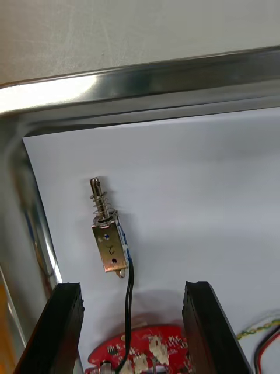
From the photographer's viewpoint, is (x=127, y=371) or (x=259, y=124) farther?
(x=127, y=371)

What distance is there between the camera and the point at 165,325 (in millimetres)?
141

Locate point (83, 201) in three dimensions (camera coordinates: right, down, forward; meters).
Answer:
(-0.029, 0.011, 0.132)

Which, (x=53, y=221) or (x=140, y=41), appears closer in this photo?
(x=140, y=41)

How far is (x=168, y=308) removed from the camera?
153 millimetres

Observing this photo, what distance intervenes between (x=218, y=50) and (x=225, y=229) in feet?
0.32

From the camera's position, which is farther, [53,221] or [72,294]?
[53,221]

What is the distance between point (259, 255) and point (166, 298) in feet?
0.21

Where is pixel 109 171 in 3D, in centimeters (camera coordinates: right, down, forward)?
(-1.4, -0.5, 12.7)

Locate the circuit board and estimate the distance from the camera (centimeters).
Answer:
[140,351], 14.6 centimeters

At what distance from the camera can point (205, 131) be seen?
12.2cm

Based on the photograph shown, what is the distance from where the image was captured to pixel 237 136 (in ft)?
0.40

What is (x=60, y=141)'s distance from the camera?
0.400ft

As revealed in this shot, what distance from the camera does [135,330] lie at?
0.14m

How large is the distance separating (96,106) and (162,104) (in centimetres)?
3.0

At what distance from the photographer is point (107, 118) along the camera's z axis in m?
0.12

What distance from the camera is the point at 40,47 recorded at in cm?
11.3

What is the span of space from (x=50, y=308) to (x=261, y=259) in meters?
0.12
